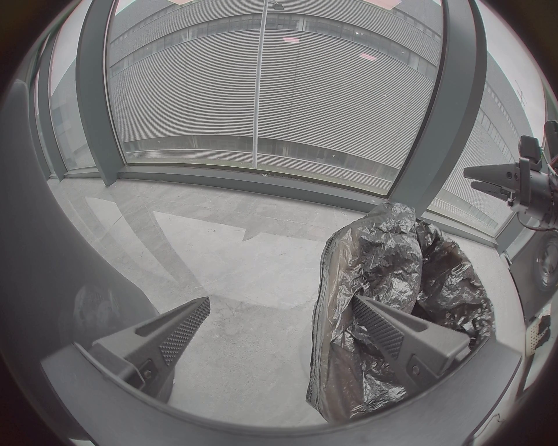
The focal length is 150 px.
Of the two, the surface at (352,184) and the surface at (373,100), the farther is the surface at (352,184).
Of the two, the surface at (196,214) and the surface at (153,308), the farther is the surface at (196,214).
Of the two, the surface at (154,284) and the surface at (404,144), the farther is the surface at (404,144).
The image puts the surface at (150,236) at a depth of 36.7 centimetres.
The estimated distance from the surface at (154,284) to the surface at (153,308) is 7.5 centimetres.
